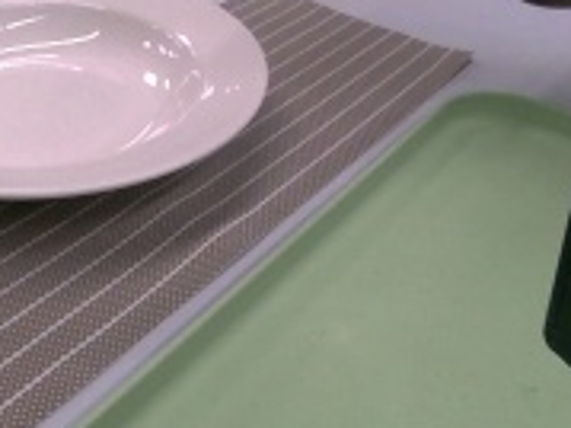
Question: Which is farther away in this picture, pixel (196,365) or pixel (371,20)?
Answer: Pixel (371,20).

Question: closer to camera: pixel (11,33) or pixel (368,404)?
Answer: The closer one is pixel (368,404).

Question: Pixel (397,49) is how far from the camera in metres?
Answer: Roughly 0.430m from the viewpoint.

